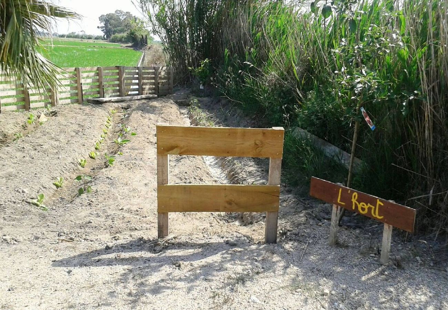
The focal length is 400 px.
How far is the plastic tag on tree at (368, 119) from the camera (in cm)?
381.2
